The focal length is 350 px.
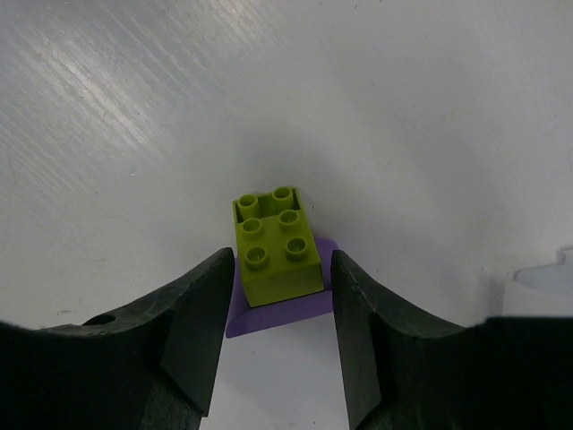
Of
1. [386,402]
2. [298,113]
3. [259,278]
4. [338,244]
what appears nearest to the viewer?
[386,402]

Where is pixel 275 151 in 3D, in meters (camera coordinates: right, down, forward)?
(-0.008, -0.028, 0.161)

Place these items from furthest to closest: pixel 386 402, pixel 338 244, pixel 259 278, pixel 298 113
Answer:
pixel 338 244
pixel 298 113
pixel 259 278
pixel 386 402

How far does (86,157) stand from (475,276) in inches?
8.10

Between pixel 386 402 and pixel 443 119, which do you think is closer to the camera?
pixel 386 402

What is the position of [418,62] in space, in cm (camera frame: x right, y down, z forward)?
(5.6, -6.7, 15.6)

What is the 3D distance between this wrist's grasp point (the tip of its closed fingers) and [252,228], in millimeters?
17

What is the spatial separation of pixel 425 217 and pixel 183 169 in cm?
12.1

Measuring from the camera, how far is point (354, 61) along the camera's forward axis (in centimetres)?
15.2

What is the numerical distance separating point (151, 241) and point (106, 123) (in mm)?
56

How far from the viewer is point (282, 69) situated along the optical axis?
5.90 inches

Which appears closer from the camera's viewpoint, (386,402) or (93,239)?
(386,402)

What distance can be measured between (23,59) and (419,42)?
163mm

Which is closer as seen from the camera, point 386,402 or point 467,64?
point 386,402

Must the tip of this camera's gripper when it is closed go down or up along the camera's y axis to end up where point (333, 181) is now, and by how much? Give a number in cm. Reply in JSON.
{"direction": "up", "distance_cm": 3.4}

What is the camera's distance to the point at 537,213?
0.615ft

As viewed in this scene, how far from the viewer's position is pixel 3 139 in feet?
0.48

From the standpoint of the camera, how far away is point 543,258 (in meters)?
0.20

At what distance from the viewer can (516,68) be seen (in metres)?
0.16

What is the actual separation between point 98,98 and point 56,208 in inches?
2.11

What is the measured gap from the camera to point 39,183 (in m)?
0.15

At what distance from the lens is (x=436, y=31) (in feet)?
0.50

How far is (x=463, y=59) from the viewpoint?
0.517ft

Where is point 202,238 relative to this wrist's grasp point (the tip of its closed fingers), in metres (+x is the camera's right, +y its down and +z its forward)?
(-0.038, -0.006, 0.020)

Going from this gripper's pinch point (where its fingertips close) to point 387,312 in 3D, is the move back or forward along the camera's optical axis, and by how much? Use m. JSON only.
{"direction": "back", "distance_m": 0.068}

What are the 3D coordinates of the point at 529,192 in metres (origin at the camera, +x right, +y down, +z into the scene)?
(0.124, -0.011, 0.183)

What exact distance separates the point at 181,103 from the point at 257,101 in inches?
1.28
